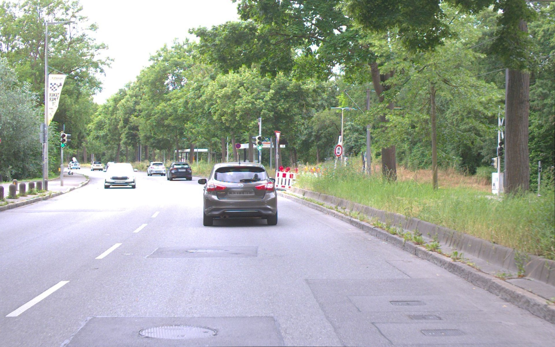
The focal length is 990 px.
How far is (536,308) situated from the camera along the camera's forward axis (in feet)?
32.4

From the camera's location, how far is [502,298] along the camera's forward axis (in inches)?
434

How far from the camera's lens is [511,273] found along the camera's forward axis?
12.2 meters

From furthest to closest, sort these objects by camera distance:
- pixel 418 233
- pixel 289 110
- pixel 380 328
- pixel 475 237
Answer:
pixel 289 110, pixel 418 233, pixel 475 237, pixel 380 328

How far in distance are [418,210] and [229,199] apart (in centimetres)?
452

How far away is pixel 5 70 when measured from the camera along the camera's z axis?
72466mm

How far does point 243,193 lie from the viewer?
22.5 m

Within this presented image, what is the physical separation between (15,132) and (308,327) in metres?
65.7

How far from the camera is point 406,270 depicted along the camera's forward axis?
1394cm

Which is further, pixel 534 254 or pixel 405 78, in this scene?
pixel 405 78

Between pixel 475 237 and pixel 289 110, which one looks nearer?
pixel 475 237

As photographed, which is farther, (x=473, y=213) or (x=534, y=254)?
(x=473, y=213)

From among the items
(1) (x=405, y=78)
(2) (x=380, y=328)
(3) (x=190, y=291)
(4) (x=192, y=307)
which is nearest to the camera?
(2) (x=380, y=328)

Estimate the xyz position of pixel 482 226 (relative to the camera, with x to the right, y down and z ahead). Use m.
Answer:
(3.06, 0.84, 14.66)

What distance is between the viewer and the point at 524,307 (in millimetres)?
10211

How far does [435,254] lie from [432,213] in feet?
12.0

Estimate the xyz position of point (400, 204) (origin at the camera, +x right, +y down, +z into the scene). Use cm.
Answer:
(273, 74, 2165)

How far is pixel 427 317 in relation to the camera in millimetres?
9916

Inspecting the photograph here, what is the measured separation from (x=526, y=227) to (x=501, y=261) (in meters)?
0.60

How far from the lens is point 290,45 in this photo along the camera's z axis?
115ft

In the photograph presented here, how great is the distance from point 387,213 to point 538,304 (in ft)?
42.0

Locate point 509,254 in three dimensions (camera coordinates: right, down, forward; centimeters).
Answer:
(297, 107, 1259)

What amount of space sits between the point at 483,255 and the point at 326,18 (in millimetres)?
18429
